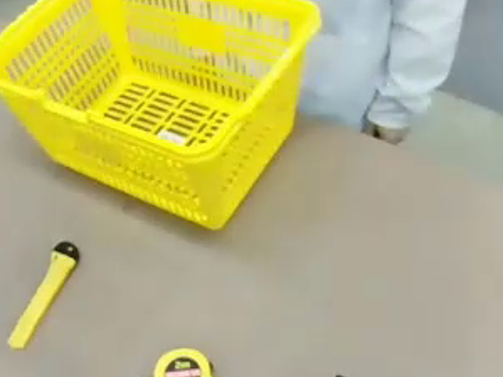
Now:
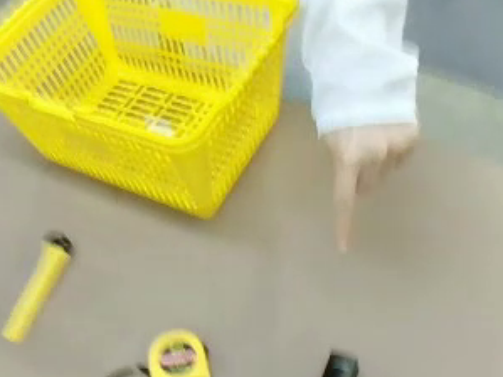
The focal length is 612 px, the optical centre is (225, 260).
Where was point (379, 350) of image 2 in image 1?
[383, 373]
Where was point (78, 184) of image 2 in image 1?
[86, 189]
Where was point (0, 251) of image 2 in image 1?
[5, 254]
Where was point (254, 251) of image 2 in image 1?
[264, 268]
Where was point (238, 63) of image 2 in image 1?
[254, 74]
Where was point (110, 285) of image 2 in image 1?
[115, 295]
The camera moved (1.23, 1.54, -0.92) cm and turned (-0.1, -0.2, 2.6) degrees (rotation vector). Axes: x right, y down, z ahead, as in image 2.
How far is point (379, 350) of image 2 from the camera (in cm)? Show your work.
Same point in image 1: (383, 373)
Lens distortion: too large to triangulate
Depth by eye ≈ 61.6 cm
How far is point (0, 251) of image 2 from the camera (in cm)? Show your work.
Same point in image 1: (5, 254)
Lens distortion: too large to triangulate
Depth by eye ≈ 75.7 cm
